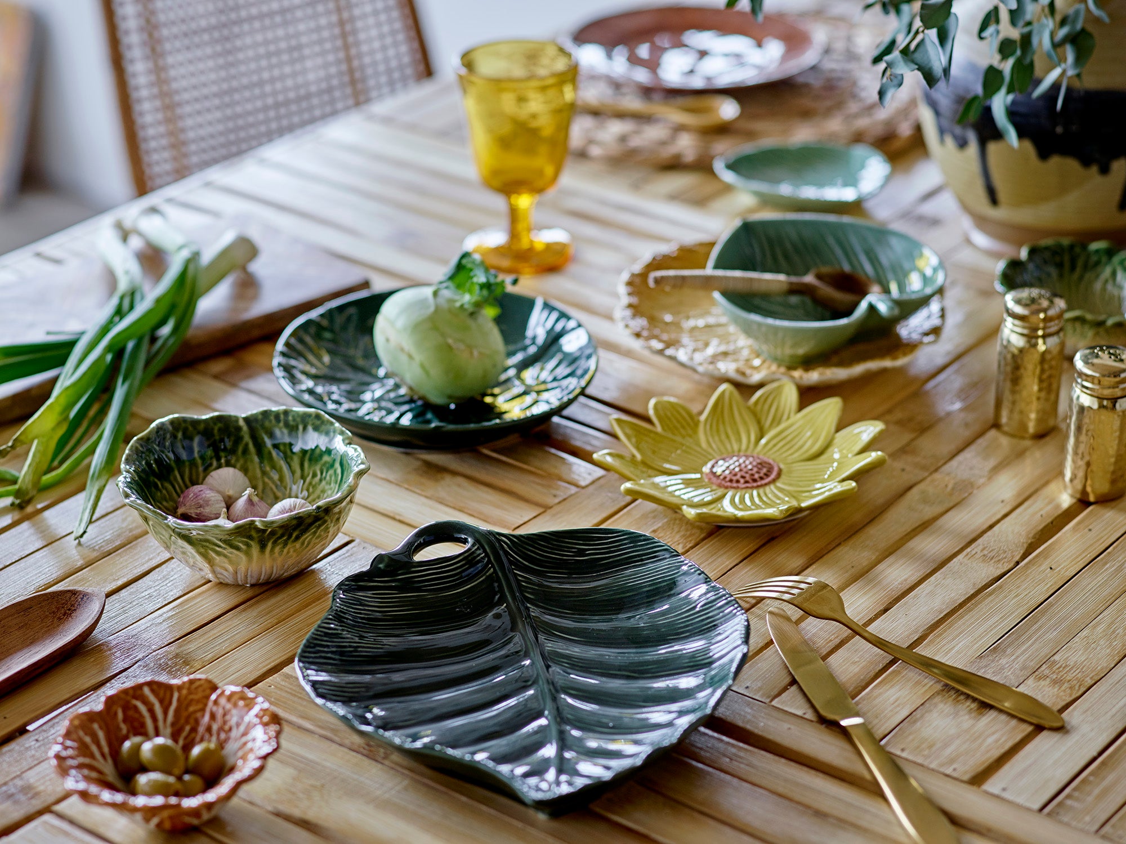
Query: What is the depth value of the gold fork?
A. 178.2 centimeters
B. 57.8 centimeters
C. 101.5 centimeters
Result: C. 101.5 centimeters
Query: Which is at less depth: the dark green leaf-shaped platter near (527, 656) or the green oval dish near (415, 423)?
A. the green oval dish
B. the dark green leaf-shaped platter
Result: B. the dark green leaf-shaped platter
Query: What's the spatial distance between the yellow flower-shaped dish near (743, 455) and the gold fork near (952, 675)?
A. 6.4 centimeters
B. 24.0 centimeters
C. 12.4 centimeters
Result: B. 24.0 centimeters
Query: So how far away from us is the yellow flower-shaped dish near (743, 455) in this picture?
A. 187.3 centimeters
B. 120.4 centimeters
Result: B. 120.4 centimeters
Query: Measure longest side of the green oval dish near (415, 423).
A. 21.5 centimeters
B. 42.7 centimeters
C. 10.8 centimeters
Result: A. 21.5 centimeters
